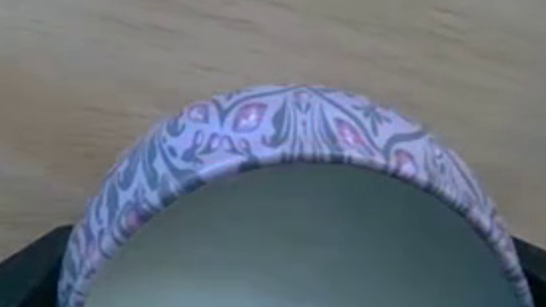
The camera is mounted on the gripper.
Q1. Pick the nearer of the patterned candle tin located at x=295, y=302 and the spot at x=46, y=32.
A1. the patterned candle tin located at x=295, y=302

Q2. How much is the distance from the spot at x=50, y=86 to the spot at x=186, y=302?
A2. ~190mm

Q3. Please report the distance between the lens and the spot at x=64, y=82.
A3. I'd estimate 247mm.

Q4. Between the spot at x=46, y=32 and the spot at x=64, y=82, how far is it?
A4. 20mm or so.

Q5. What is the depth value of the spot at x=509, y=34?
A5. Close to 277mm.

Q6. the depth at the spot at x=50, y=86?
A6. 246mm from the camera.

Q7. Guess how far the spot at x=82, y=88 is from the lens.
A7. It's about 249mm away.

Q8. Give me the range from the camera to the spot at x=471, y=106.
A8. Approximately 285mm.

